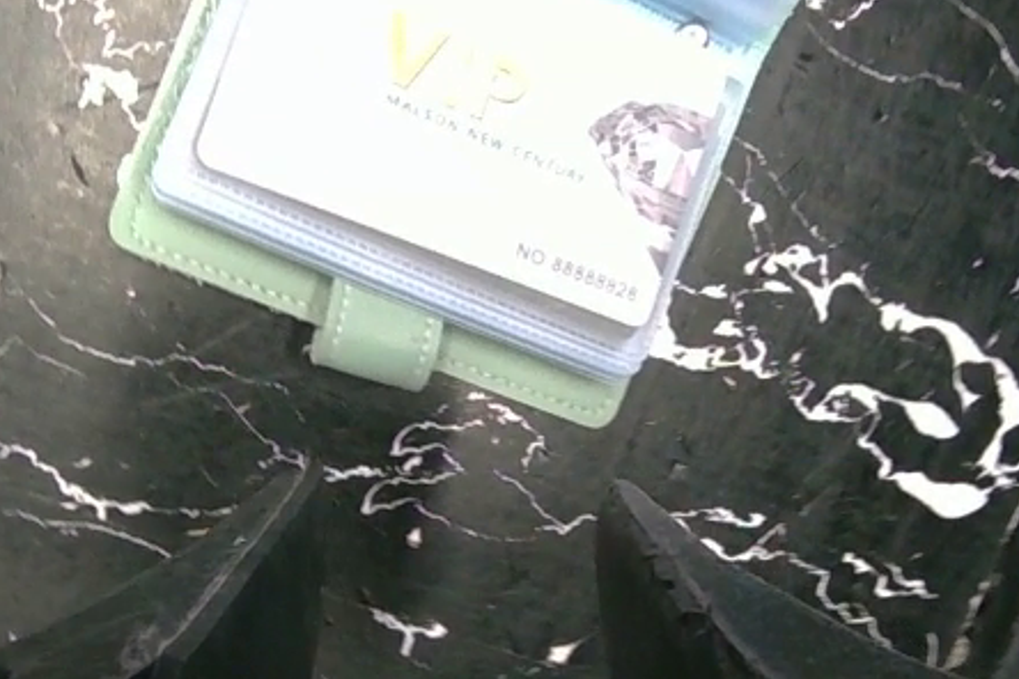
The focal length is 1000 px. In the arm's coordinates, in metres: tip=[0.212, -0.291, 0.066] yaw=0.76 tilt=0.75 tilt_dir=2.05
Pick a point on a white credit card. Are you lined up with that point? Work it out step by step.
White credit card: at (457, 102)
Going straight down, the gripper lands at: (395, 432)
Offset right in the picture ~ 0.008 m
Offset up in the picture ~ 0.062 m
Picture right, in the arm's axes = (cos(yaw), sin(yaw)) = (cos(0.76), sin(0.76)) = (0.725, 0.689)
Picture up, in the arm's axes = (-sin(yaw), cos(yaw)) = (-0.689, 0.725)
Move = offset right * picture right + offset up * picture up = 0.008 * (0.725, 0.689) + 0.062 * (-0.689, 0.725) = (-0.037, 0.050) m
Target = tip + move = (0.212, -0.291) + (-0.037, 0.050) = (0.175, -0.241) m
Distance to move = sqrt((-0.037)**2 + 0.050**2) = 0.062 m
Lined up (within 0.02 m)? 0.062 >= 0.02, so no
